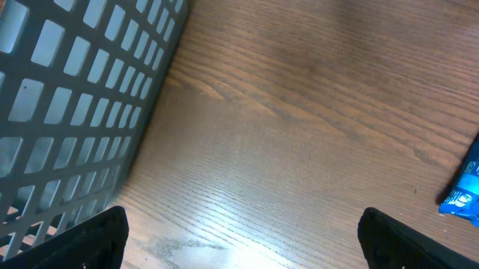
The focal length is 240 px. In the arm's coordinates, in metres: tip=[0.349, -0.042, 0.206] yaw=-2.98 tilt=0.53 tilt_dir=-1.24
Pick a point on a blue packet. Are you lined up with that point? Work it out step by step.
Blue packet: pixel (459, 205)
Going straight down, the gripper lands at: (257, 172)
Gap right in the picture ~ 0.224 m
Gap up in the picture ~ -0.031 m
Picture right, in the arm's axes = (cos(yaw), sin(yaw)) = (cos(-2.98), sin(-2.98)) = (-0.987, -0.161)
Picture up, in the arm's axes = (-sin(yaw), cos(yaw)) = (0.161, -0.987)
Move = gap right * picture right + gap up * picture up = 0.224 * (-0.987, -0.161) + (-0.031) * (0.161, -0.987) = (-0.226, -0.005) m
New position = tip + move = (0.349, -0.042) + (-0.226, -0.005) = (0.123, -0.047) m
Distance to move = sqrt((-0.226)**2 + (-0.005)**2) = 0.226 m
Lined up (within 0.02 m)? 0.226 >= 0.02, so no
